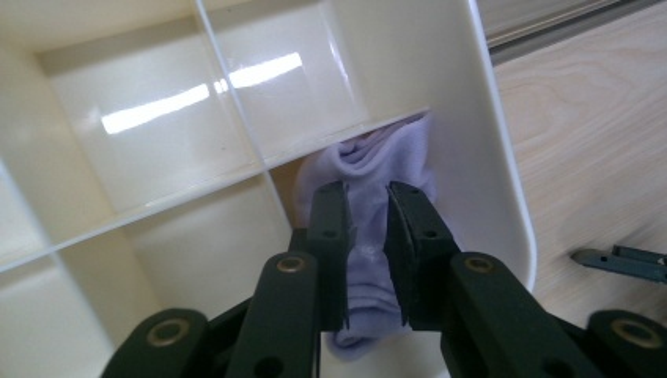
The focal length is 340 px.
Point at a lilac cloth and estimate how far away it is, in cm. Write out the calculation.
Pixel: (381, 158)
Edge pixels: (361, 137), (374, 343)
Size in pixels = √((374 - 361)² + (343 - 137)²) = 206 px
Actual size ≈ 5.8 cm
Depth = focal length × actual size / size in pixels = 340 × 5.8 / 206 = 9.6 cm
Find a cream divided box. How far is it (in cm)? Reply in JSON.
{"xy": [172, 98], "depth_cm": 13.3}
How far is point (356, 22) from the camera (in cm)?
13.8
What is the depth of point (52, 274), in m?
0.13
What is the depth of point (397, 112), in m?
0.13
